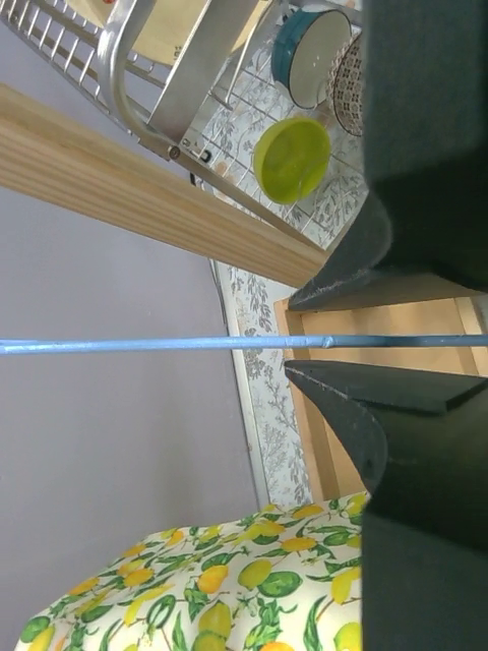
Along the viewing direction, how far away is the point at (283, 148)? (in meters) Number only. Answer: 0.526
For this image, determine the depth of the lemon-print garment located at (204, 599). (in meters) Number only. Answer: 0.221
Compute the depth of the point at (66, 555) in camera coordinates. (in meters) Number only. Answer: 0.400
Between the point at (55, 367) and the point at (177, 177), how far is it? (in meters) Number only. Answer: 0.313
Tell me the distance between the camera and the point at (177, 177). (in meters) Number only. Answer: 0.233
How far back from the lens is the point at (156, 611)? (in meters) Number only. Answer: 0.227
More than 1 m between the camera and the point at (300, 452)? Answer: nope
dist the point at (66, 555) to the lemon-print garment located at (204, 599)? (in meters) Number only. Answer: 0.252
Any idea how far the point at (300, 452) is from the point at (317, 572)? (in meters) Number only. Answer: 0.369
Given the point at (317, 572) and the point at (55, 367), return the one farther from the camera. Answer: point at (55, 367)
